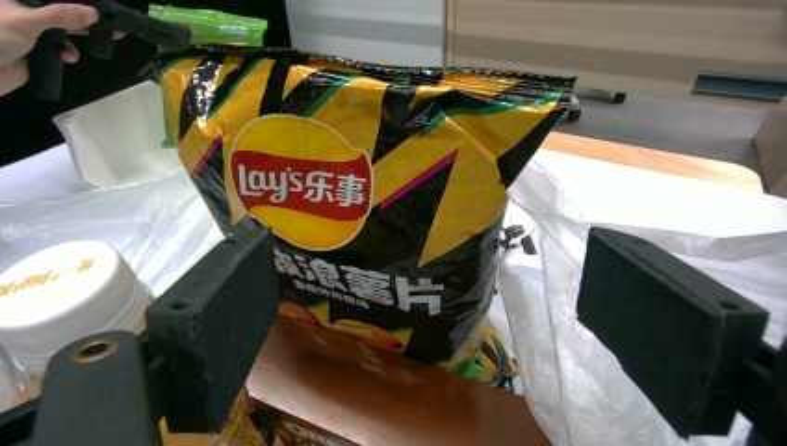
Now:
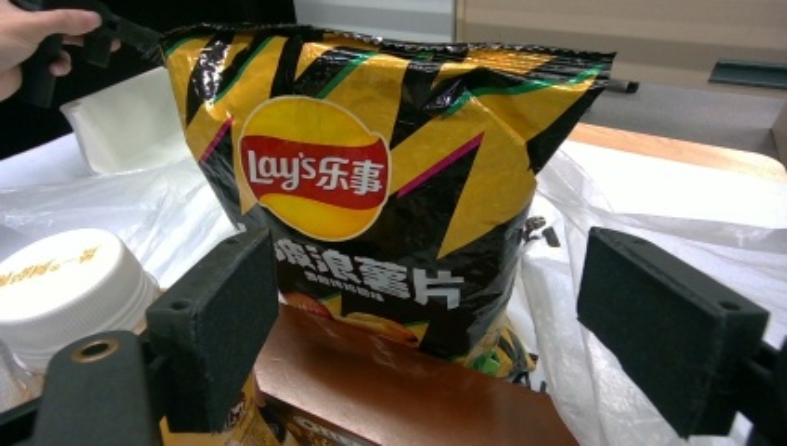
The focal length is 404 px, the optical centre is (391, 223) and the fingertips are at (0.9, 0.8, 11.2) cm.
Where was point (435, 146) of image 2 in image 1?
[413, 162]
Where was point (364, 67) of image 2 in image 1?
[347, 89]
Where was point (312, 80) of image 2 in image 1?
[298, 100]
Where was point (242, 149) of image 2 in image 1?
[232, 163]
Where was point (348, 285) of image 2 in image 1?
[334, 292]
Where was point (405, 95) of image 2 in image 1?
[385, 115]
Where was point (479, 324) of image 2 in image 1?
[461, 329]
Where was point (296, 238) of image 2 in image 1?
[284, 248]
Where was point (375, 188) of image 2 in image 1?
[359, 201]
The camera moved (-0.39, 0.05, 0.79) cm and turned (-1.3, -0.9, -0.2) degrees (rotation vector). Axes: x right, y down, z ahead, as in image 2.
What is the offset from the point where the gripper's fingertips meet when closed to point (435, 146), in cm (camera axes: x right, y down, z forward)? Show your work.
Match in image 1: (413, 162)
Lens distortion: small
Corrected for the turn = (413, 162) rotated by (1.3, 0.9, 0.2) degrees = (420, 153)
Disparity in x = 420 - 435 = -15 px
Pixels from centre = 420 - 391 = 29 px
Depth = (focal length * move right - pixels from centre * move ahead) / disparity = (404 * (-0.39) - 29 * 0.79) / (-15) = (-157.56 - 22.91) / (-15) = -180.47 / (-15) = 12.0 cm
Right of the camera = (x - centre x) * depth / focal length = (435 - 391) * 12.0 / 404 = 1.3 cm
Down from the camera = (y - centre y) * depth / focal length = (146 - 223) * 12.0 / 404 = -2.3 cm
From the fingertips = (right, down, depth) - fingertips = (1.3, -2.3, 12.0) - (0.9, 0.8, 11.2) = (0.4, -3.1, 0.8) cm
Between the fingers? no
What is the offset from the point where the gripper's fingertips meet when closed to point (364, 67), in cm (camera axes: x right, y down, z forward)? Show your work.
Match in image 1: (347, 89)
Lens distortion: small
Corrected for the turn = (347, 89) rotated by (1.3, 0.9, 0.2) degrees = (354, 79)
Disparity in y = 79 - 67 = 12 px
Pixels from centre = 79 - 223 = -144 px
Depth = (focal length * move down - pixels from centre * move ahead) / disparity = (404 * 0.05 - (-144) * 0.79) / 12 = (20.2 - (-113.76)) / 12 = 133.96 / 12 = 11.2 cm
Right of the camera = (x - centre x) * depth / focal length = (364 - 391) * 11.2 / 404 = -0.7 cm
Down from the camera = (y - centre y) * depth / focal length = (67 - 223) * 11.2 / 404 = -4.3 cm
From the fingertips = (right, down, depth) - fingertips = (-0.7, -4.3, 11.2) - (0.9, 0.8, 11.2) = (-1.6, -5.1, 0.0) cm
Between the fingers? no
